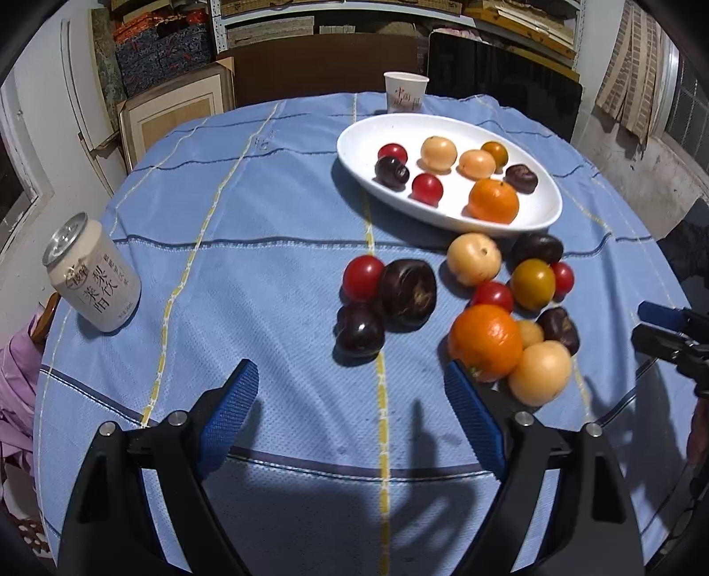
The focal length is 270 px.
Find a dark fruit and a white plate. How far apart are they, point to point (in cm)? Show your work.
Dark fruit: at (407, 285), depth ≈ 15.7 cm
White plate: at (360, 142), depth ≈ 28.7 cm
Gap in the image plane ≈ 17.3 cm
Depth gap = 28.7 - 15.7 = 13.0 cm
Straight-line distance = sqrt(gap in the image plane^2 + depth gap^2) = sqrt(17.3^2 + 13.0^2) = 21.6 cm
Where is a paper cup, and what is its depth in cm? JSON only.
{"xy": [404, 87], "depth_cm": 32.3}
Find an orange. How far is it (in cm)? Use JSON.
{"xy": [483, 336], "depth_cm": 13.0}
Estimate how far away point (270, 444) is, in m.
0.132
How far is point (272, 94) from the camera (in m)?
0.951
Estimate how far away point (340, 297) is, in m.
0.189
